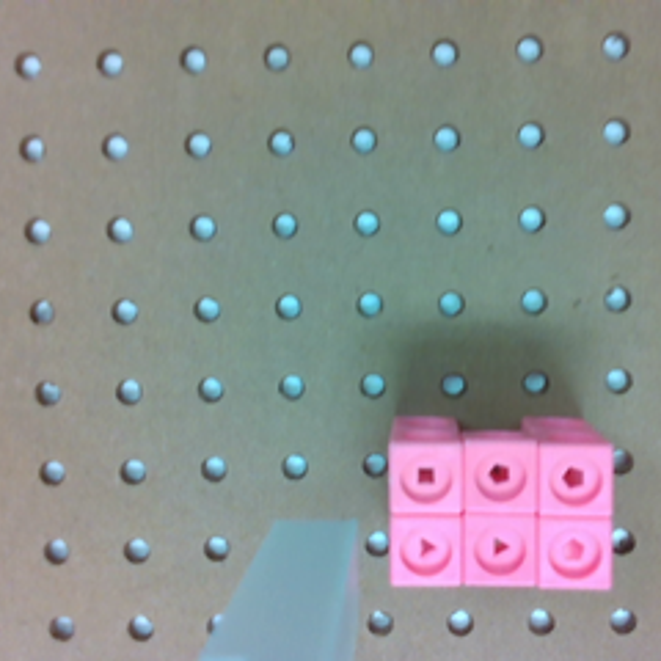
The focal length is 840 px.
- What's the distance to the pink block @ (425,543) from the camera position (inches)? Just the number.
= 8.8
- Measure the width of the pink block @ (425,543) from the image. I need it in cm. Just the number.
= 1.8
